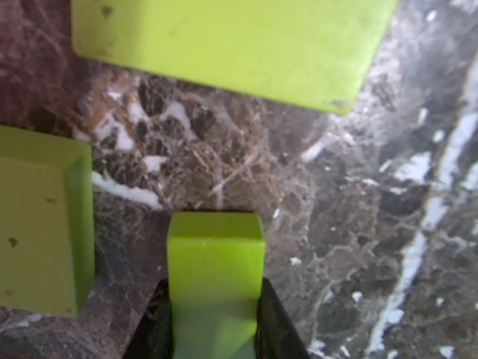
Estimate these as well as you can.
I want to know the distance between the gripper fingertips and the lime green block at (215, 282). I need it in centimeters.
2.1 centimeters
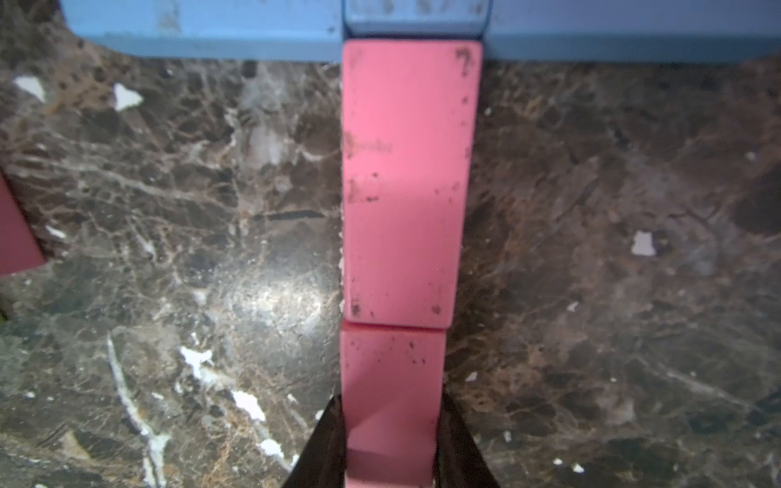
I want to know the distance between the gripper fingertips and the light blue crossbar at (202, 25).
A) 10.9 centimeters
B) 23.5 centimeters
A
